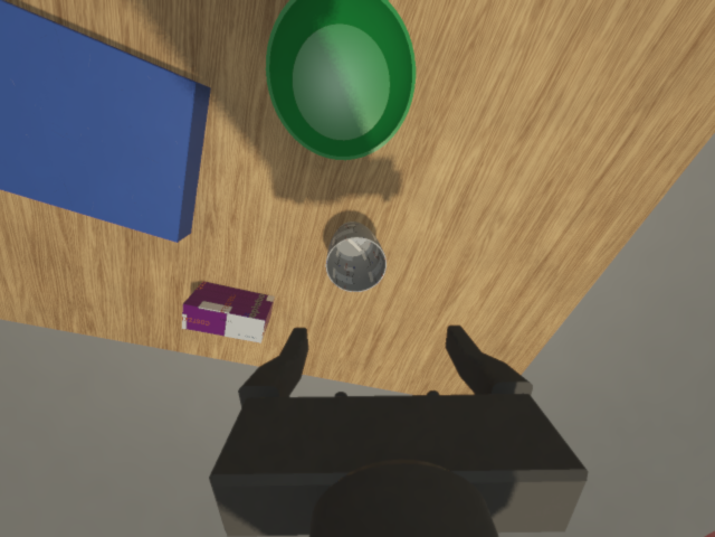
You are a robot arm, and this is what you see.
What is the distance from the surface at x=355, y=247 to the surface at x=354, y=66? around 0.212 m
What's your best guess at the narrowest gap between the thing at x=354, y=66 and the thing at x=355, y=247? around 0.076 m
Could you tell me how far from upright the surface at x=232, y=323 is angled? around 90°
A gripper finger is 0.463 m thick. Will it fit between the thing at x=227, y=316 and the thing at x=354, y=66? no
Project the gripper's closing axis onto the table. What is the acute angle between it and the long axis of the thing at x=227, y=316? around 18°
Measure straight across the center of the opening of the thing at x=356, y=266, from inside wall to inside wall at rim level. around 0.067 m
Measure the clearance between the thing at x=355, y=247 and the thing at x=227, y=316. around 0.118 m
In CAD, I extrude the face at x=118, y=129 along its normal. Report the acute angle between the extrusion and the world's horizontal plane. around 90°
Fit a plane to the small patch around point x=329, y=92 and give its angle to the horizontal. around 0°
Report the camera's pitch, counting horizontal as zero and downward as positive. around 63°
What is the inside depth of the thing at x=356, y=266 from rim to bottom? around 0.084 m
